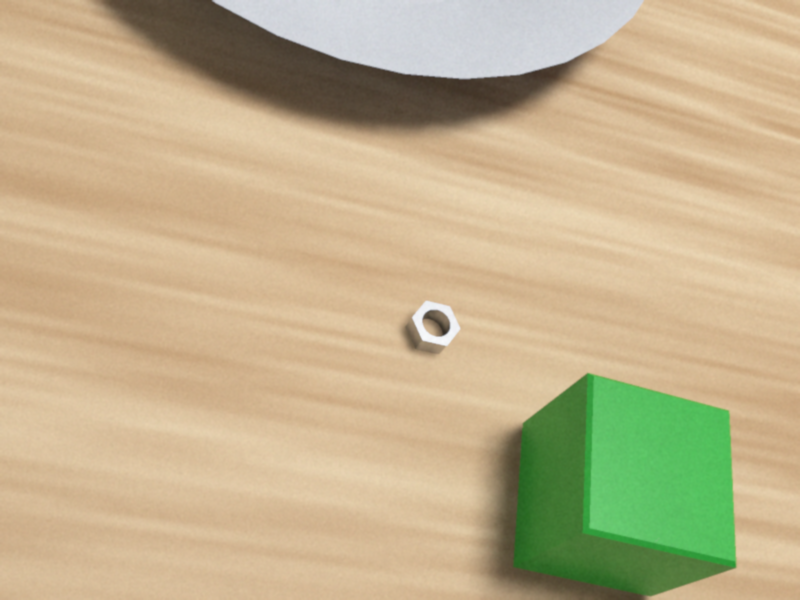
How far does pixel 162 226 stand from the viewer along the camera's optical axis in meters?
0.209

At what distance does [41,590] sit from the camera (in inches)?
6.72

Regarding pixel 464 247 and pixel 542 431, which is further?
pixel 464 247

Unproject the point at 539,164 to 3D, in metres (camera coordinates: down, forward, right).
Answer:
(-0.034, 0.250, 0.035)

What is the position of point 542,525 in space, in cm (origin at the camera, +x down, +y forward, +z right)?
(4.4, 19.1, 2.8)

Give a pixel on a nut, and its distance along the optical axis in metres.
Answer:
(441, 319), 0.218 metres

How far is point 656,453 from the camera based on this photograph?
18.6 cm

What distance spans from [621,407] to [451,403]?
40 millimetres

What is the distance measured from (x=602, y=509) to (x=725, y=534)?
0.083ft

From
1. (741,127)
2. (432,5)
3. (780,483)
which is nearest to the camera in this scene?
(780,483)

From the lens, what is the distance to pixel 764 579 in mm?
218

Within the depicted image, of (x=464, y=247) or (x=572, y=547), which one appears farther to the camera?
(x=464, y=247)

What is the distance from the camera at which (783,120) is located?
288 millimetres

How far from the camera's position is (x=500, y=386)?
218mm

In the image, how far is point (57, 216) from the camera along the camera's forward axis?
0.663 ft

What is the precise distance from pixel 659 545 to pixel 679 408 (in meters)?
0.028

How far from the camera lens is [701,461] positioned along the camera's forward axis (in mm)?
188
